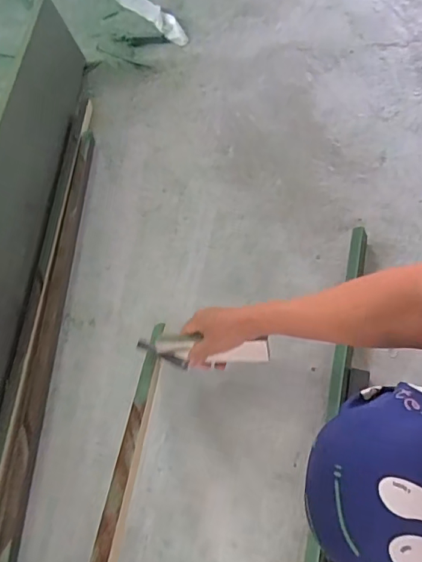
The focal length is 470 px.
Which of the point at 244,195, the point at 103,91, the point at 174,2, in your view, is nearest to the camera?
the point at 244,195

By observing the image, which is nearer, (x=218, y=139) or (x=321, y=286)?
(x=321, y=286)

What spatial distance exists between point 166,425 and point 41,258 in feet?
1.111

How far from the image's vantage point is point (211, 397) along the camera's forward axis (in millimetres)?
661

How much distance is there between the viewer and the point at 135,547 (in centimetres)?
56.9

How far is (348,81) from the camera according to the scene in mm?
949

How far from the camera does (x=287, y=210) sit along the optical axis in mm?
810

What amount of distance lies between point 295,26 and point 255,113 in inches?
10.78

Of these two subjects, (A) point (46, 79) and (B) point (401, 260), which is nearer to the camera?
(B) point (401, 260)

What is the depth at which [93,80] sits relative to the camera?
97.0cm

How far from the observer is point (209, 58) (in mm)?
1018

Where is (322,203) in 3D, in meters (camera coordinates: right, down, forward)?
(0.192, -0.134, 0.811)

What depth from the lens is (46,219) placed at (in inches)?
31.53

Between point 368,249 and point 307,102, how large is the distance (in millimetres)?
352

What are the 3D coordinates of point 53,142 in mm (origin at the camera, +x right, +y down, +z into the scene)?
(-292, -257, 872)

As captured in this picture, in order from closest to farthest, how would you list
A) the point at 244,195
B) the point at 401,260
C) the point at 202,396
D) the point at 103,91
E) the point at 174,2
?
the point at 202,396 < the point at 401,260 < the point at 244,195 < the point at 103,91 < the point at 174,2

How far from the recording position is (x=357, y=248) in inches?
28.55

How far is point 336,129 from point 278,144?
0.390ft

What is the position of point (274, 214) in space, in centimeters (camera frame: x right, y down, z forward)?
(10.8, -11.4, 80.6)

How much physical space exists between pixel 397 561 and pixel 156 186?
2.402 feet

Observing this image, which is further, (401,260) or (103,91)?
(103,91)

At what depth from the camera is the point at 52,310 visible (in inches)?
28.90

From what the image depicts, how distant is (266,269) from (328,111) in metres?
0.381
